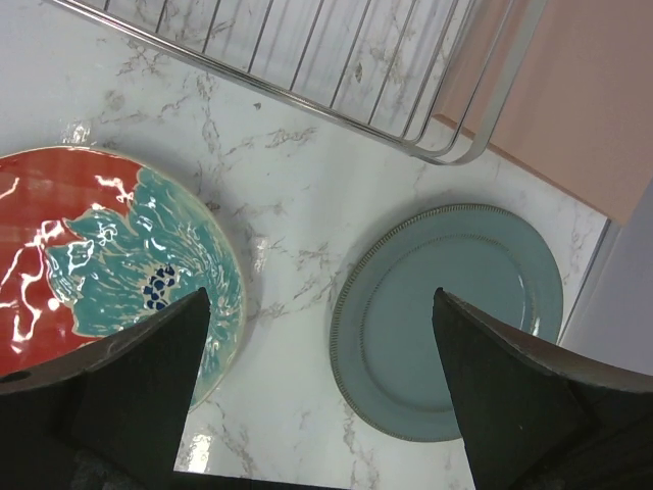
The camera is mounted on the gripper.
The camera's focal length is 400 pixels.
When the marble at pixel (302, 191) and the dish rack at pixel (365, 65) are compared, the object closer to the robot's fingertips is the marble.
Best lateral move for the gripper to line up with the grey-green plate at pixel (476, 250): right.
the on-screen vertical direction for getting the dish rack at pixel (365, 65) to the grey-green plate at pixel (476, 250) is down
